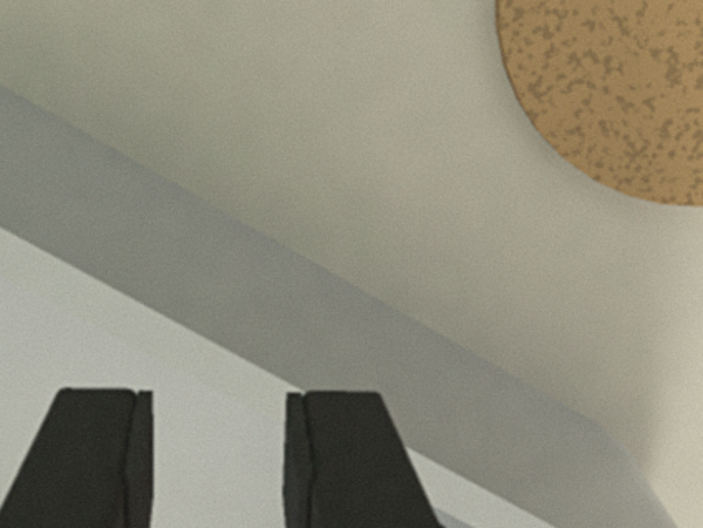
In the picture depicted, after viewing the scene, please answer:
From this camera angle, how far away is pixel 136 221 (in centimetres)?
18.7

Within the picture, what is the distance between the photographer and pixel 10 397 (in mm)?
231

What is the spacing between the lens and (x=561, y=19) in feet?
0.697

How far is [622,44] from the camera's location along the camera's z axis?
216 mm

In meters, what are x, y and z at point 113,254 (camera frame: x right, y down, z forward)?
(-0.038, -0.001, 0.168)

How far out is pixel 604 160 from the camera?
22.4 centimetres

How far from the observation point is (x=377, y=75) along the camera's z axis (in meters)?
0.217

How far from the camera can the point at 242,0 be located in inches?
8.20

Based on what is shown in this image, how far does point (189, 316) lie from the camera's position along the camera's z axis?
0.542ft

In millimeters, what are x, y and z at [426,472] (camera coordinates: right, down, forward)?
(12, 34, 174)

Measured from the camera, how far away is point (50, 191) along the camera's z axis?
17.5 cm
